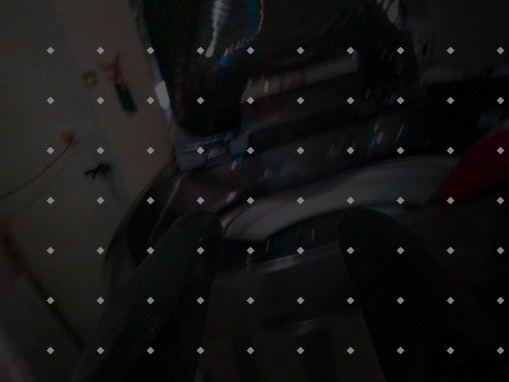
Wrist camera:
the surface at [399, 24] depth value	54.0 cm.
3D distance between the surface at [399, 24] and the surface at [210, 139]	37.9 cm.
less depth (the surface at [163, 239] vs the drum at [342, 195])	The surface at [163, 239].
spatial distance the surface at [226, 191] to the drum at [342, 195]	24.0 cm.
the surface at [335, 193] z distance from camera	67.5 cm.
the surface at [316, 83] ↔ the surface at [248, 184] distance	23.5 cm.
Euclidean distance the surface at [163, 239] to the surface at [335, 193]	62.2 cm.
